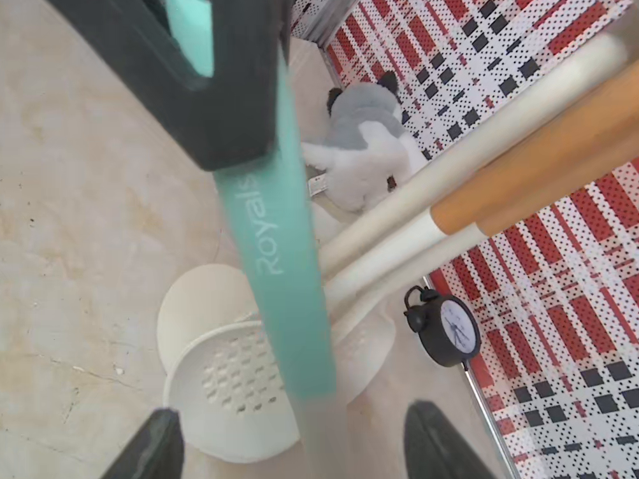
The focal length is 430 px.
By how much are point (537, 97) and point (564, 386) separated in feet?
1.711

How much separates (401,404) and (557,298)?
25.5 cm

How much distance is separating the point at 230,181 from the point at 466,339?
0.608 m

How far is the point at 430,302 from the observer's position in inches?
25.52

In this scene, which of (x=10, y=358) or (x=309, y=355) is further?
(x=10, y=358)

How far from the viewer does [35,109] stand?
1.383ft

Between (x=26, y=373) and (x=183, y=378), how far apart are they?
14.3 centimetres

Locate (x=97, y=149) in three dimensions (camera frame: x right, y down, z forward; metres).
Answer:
(-0.245, -0.093, 0.447)

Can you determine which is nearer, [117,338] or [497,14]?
[117,338]

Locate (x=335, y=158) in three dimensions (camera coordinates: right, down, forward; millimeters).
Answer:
(20, -104, 579)

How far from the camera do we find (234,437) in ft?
1.076

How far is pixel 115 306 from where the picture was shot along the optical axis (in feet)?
1.294

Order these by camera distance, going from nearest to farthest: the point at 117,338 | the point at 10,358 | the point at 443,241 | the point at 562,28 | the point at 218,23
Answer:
the point at 218,23, the point at 443,241, the point at 10,358, the point at 117,338, the point at 562,28

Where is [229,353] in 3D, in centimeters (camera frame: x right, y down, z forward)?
(-6.4, 7.3, 30.5)

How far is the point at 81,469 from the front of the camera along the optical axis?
0.331 m

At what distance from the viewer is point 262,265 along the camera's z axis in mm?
103

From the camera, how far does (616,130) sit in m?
0.177

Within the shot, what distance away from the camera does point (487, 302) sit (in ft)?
2.274

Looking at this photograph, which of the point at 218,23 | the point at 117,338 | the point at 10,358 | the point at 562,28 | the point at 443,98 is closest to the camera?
the point at 218,23

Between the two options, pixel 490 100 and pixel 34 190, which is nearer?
pixel 34 190

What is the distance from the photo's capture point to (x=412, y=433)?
0.098 meters

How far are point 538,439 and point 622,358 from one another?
16.7cm

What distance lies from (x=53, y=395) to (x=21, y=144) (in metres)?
0.229
